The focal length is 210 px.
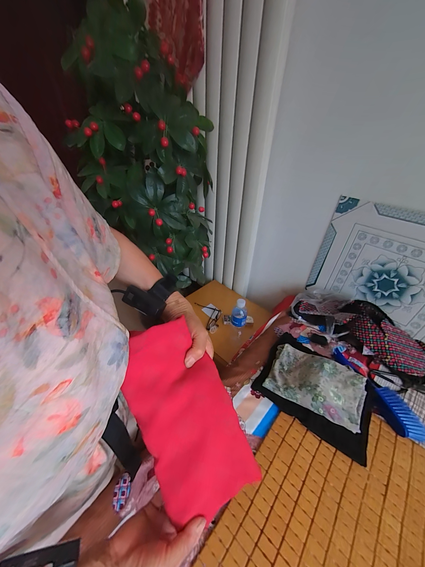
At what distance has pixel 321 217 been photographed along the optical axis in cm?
80.8

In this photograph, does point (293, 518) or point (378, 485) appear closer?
point (293, 518)

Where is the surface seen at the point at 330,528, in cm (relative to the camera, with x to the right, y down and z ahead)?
(23.0, 47.7, 40.3)

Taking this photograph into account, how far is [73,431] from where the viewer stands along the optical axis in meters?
0.194

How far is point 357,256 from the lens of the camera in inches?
29.32

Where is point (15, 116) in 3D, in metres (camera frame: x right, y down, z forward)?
(-0.156, -0.132, 0.163)

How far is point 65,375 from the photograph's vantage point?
185 mm

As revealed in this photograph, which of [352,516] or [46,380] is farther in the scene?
[352,516]

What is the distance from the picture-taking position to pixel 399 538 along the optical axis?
1.312 ft

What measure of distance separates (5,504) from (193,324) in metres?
0.241

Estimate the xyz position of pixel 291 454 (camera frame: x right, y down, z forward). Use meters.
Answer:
(0.186, 0.404, 0.487)

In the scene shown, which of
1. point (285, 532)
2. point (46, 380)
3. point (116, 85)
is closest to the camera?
point (46, 380)

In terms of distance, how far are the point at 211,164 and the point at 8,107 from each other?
2.906 feet

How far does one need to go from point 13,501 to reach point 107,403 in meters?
0.086

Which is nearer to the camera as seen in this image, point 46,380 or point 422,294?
point 46,380

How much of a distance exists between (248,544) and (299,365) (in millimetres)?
394

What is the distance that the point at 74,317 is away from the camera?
19.1cm

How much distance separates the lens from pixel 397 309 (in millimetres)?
720

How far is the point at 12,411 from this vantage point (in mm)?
162

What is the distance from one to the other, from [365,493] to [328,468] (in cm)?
7.5

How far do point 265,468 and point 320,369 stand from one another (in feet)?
0.931

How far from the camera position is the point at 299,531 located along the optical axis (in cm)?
39.5

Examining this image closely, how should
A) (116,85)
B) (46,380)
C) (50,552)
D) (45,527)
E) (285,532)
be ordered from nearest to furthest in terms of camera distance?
(46,380) < (50,552) < (45,527) < (285,532) < (116,85)
